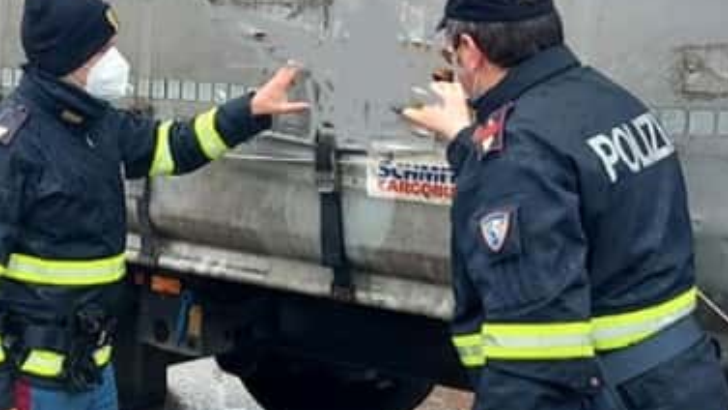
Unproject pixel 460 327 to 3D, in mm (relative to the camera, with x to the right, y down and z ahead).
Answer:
(175, 223, 2881)

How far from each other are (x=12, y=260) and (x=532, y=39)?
4.71 ft

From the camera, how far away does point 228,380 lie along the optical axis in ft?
24.4

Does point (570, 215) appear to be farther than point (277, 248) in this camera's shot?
No

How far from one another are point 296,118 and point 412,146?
343mm

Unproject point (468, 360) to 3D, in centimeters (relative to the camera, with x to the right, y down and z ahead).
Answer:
(20, 29, 298)

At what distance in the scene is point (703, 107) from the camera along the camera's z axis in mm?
3258

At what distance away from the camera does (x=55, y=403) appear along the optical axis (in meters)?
3.62

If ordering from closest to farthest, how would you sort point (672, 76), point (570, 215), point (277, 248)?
1. point (570, 215)
2. point (672, 76)
3. point (277, 248)

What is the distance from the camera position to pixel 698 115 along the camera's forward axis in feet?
10.7

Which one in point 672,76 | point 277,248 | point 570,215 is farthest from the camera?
point 277,248

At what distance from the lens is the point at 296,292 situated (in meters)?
3.91

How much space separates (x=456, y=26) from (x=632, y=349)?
66cm

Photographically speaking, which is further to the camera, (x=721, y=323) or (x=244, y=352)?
(x=244, y=352)

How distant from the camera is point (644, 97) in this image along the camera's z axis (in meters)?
3.32

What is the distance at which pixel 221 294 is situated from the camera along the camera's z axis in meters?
4.25

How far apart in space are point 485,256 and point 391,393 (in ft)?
12.0

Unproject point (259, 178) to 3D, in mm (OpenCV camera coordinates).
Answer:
(-261, -65, 3879)

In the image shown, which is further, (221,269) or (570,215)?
(221,269)

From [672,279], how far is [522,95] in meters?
0.43

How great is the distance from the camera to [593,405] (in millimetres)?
2725

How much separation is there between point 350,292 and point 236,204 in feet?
1.31

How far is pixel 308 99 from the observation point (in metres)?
3.76
